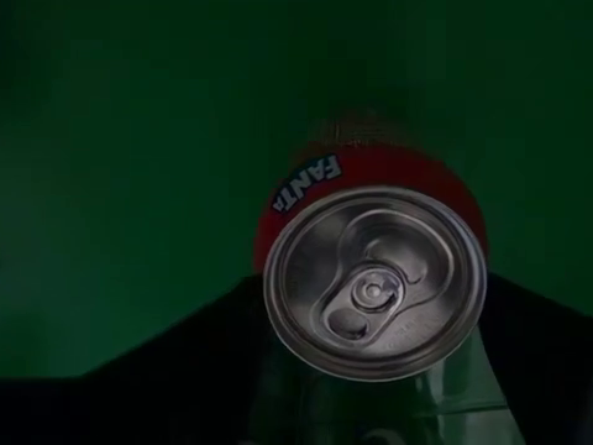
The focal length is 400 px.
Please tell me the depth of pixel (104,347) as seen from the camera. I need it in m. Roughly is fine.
0.27 m, roughly.
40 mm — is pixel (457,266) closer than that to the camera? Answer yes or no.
No
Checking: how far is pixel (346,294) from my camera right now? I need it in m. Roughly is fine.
Approximately 0.09 m.
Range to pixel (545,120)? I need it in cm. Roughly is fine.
Approximately 19 cm.
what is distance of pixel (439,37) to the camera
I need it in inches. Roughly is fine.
I'd estimate 7 in.
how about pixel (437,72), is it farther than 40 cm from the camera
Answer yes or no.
No
